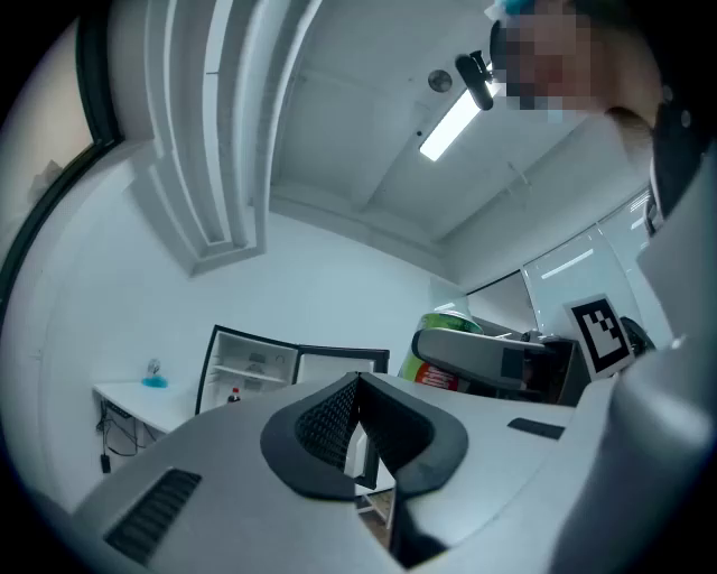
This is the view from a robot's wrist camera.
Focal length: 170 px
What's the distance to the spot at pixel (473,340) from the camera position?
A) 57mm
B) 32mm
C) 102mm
C) 102mm
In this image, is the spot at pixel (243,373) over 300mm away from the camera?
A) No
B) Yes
B) Yes
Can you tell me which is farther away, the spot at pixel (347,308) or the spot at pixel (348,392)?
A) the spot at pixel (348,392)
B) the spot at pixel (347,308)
B) the spot at pixel (347,308)
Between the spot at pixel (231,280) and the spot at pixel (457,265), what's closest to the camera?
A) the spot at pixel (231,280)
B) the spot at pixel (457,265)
A) the spot at pixel (231,280)
